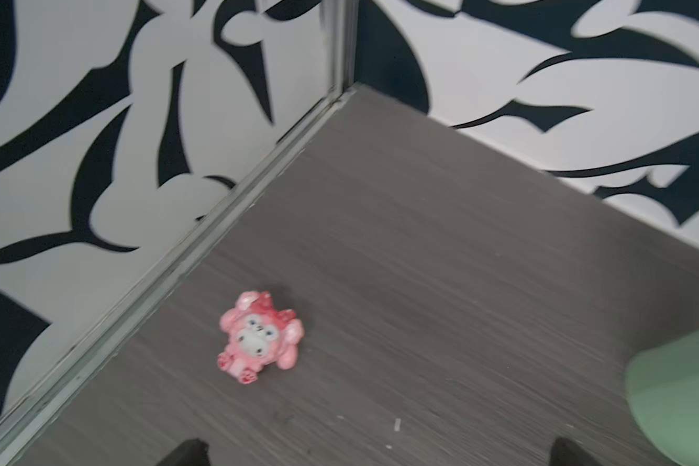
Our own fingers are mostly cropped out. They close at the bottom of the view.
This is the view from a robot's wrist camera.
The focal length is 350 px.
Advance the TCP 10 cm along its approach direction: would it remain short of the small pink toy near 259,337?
yes
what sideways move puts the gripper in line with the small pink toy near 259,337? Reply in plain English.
About 9.4 cm to the left, I think.
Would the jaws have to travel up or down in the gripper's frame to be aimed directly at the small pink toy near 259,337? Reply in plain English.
Go down.
